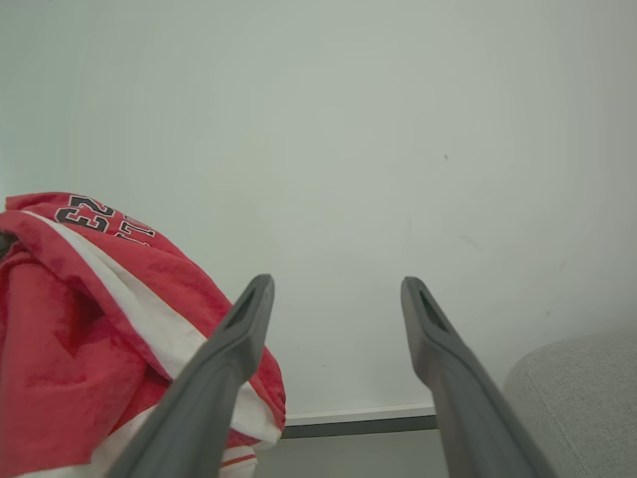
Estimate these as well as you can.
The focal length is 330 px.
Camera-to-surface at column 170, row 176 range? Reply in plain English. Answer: The surface at column 170, row 176 lies at roughly 729 millimeters from the camera.
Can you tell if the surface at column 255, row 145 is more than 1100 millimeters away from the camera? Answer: No
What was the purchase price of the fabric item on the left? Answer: The photo cannot tell.
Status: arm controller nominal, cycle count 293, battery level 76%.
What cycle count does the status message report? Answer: The reported cycle count is 293.
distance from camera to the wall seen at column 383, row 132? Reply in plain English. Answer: Relative to the camera, the wall seen at column 383, row 132 sits at a depth of 610 millimeters.
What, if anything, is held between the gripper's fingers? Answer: Nothing appears to be held.
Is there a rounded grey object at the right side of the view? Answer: Yes, there is.
